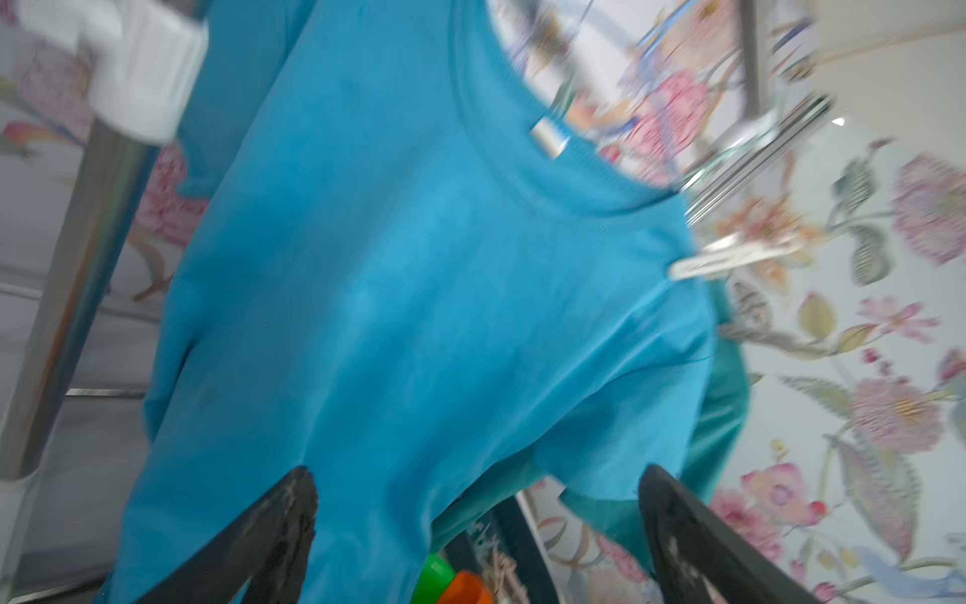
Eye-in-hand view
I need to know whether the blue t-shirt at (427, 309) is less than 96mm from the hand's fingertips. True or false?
false

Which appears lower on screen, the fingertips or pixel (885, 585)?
pixel (885, 585)

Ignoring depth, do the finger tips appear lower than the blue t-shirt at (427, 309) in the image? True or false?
true

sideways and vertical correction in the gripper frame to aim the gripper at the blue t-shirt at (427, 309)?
left by 40mm; down by 44mm

